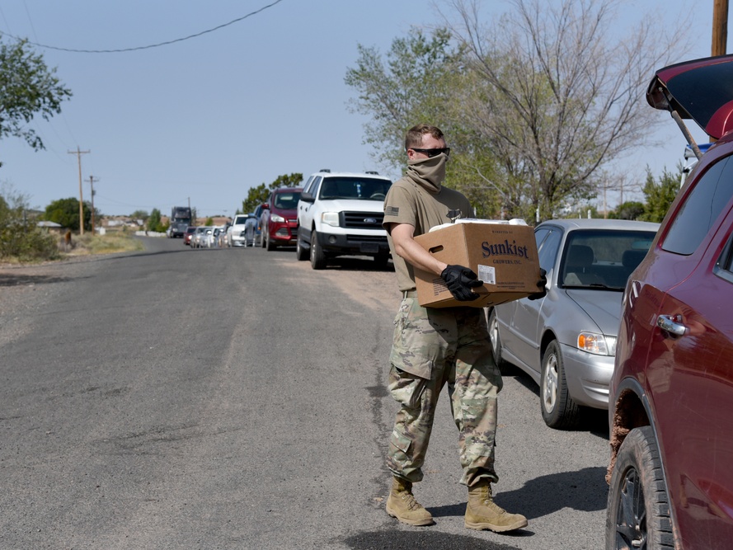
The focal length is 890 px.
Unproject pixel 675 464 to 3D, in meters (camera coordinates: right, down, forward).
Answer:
(0.97, 0.60, 2.80)

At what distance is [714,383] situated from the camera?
100 inches

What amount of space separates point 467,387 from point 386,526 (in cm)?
85

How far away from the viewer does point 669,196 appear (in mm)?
23265

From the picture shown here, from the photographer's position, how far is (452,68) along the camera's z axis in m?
21.0

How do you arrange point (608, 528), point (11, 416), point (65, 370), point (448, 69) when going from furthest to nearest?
point (448, 69), point (65, 370), point (11, 416), point (608, 528)

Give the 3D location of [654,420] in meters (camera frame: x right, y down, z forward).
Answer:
(0.99, 0.50, 3.06)

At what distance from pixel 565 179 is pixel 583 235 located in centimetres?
1091

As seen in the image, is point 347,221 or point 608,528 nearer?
point 608,528

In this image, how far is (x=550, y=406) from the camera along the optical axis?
6937mm

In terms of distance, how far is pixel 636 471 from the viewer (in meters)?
3.21

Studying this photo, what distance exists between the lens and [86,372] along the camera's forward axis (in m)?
8.69

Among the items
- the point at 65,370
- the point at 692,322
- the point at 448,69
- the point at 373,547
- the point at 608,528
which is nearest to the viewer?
the point at 692,322

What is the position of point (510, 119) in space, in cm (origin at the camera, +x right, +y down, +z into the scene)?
(297, -319, 1833)

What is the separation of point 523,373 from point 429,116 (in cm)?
1537

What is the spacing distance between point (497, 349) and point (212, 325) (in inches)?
160

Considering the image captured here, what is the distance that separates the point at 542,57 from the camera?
17555 mm

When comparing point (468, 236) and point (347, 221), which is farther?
point (347, 221)

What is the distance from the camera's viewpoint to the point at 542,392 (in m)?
7.16

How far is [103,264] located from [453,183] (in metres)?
9.26

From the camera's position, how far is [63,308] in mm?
13291

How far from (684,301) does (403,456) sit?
2.00 metres

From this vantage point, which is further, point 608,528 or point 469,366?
point 469,366
